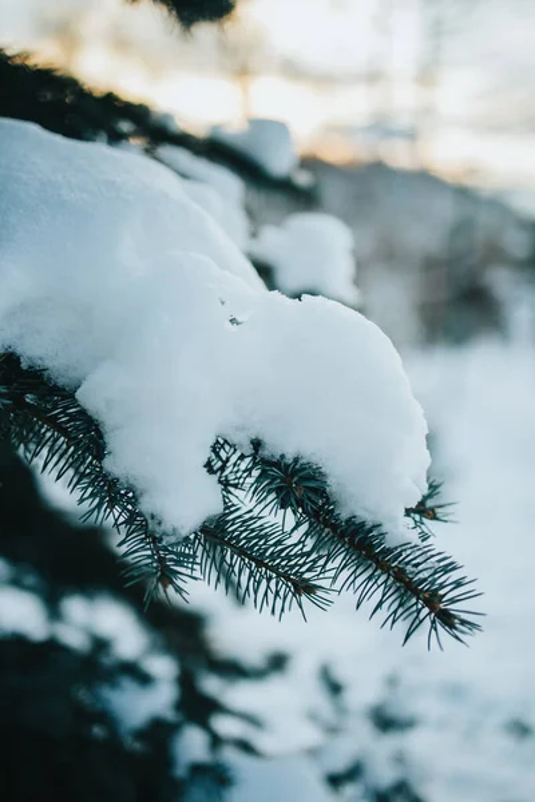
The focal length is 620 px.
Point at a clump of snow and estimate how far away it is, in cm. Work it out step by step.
Location: (309, 255)
Endpoints: (260, 231), (353, 277)
Apparent size = sqrt((353 - 260)**2 + (277 - 231)**2) = 104 px
Actual size ~ 11.0 cm
Distance from the camera = focal length * actual size / apparent size = 620 * 11.0 / 104 = 65.6 cm
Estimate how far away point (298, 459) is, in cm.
38.9
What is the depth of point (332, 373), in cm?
39.7
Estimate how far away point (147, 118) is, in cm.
65.8
